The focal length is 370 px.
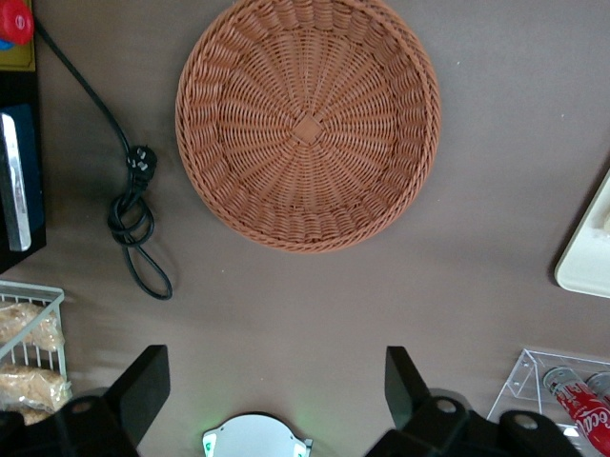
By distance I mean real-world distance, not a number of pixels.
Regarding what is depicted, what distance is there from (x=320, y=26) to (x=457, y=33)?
0.160 meters

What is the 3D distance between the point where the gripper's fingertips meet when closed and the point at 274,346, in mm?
459

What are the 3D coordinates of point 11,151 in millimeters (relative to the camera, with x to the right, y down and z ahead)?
(-302, -83, 375)

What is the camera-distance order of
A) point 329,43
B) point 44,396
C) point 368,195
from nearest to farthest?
point 329,43
point 368,195
point 44,396

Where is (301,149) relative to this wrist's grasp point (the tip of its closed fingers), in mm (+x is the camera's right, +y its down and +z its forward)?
(5, -158, 298)

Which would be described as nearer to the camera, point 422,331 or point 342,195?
point 342,195

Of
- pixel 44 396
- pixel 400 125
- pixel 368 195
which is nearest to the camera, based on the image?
pixel 400 125

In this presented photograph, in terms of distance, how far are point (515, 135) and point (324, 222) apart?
26.7 cm

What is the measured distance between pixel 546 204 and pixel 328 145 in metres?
0.315

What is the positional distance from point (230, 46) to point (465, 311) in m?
0.496

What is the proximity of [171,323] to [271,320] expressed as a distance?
0.520ft

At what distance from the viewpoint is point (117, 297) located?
0.564m

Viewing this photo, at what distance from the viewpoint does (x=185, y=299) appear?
565mm

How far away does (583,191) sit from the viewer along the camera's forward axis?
498mm

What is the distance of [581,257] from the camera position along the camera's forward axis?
535mm

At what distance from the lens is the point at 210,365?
2.021 feet

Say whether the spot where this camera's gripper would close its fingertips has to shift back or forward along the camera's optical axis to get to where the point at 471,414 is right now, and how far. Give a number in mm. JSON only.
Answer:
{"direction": "back", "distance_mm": 55}

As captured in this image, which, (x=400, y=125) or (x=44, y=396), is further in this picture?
(x=44, y=396)

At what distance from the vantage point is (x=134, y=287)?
1.825 ft

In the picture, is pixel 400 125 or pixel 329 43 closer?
pixel 329 43

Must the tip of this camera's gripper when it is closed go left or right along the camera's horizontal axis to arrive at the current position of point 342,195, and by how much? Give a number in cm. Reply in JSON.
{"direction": "right", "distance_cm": 5.8}

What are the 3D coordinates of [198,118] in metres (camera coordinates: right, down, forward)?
(-0.125, -0.132, 0.423)

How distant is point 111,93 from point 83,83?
0.032 m

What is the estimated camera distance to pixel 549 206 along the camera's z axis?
50.6 centimetres

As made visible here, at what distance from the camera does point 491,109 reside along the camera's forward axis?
1.496ft

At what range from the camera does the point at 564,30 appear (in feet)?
1.388

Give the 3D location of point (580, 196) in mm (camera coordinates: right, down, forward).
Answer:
(373, -50, 501)
